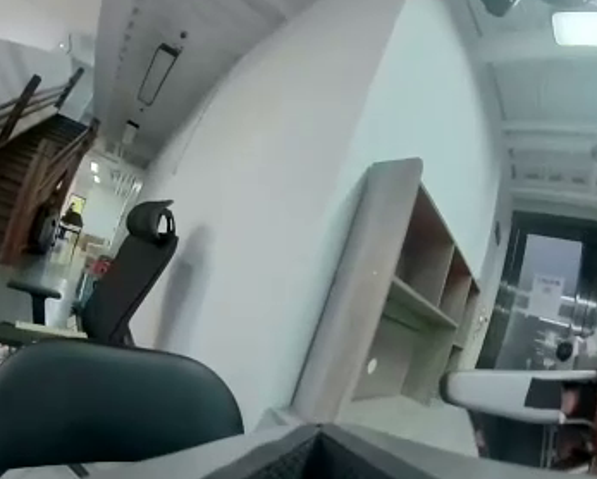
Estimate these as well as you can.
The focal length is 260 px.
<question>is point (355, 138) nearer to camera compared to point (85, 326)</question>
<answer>Yes.</answer>
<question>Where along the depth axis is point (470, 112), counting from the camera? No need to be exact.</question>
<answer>111 centimeters.</answer>
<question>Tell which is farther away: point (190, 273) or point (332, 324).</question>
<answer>Point (190, 273).</answer>
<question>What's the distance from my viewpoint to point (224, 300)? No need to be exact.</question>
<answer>70 centimeters.</answer>
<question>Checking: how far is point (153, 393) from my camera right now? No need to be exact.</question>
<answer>32 centimeters.</answer>
